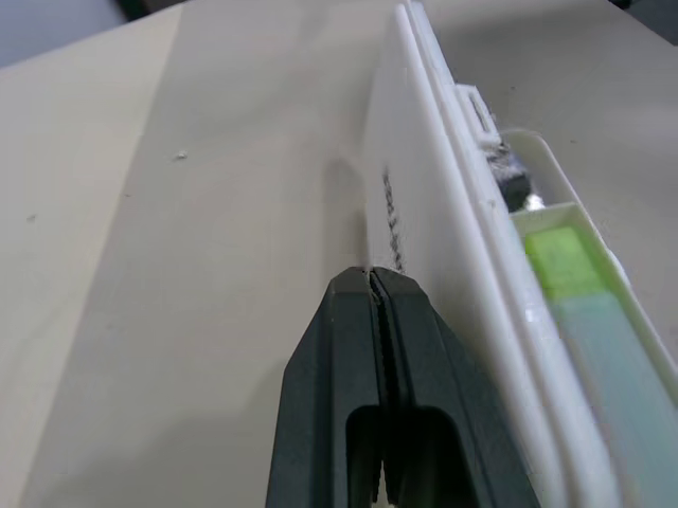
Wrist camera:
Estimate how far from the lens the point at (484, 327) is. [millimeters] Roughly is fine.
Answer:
I'd estimate 77 mm.
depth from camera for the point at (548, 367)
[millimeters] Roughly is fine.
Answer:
The camera is 70 mm from the point at (548, 367).
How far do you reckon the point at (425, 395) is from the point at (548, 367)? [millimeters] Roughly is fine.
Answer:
About 24 mm apart.
